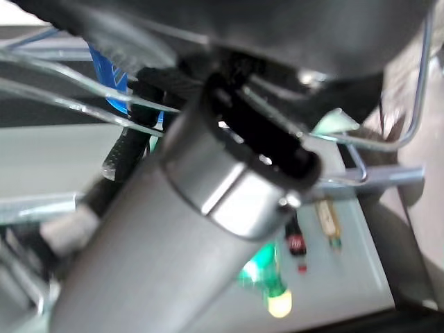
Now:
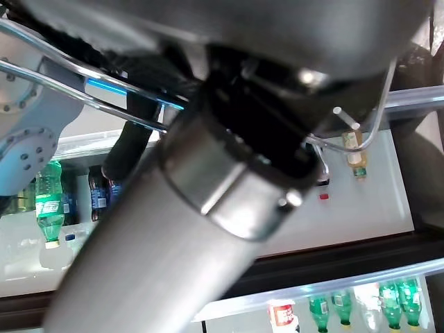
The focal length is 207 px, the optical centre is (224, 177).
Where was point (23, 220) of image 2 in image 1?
out of view
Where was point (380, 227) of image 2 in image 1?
[361, 303]
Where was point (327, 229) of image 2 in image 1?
[308, 308]
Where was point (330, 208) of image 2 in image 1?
[309, 282]
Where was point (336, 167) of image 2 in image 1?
[312, 236]
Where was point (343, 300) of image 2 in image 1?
out of view
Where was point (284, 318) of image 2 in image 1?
out of view
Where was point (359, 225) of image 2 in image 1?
[340, 301]
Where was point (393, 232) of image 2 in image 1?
[375, 309]
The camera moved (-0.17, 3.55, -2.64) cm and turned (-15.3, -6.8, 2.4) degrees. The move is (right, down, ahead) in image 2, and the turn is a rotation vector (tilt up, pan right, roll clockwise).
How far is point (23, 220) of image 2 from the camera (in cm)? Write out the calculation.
In image 1: out of view, so can't triangulate
Estimated depth ≈ 77.4 cm
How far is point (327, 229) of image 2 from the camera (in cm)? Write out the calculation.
In image 1: (308, 308)
Lens distortion: small
Corrected for the turn = (308, 308) rotated by (15.3, 6.8, -2.4) degrees = (330, 241)
Shift in y = 241 - 229 = 12 px
Pixels from centre = 241 - 177 = 64 px
Depth = (focal length · move down - pixels from centre · move ahead) / shift = (207 · 3.55 - 64 · (-2.64)) / 12 = (734.85 - (-168.96)) / 12 = 903.81 / 12 = 75.3 cm
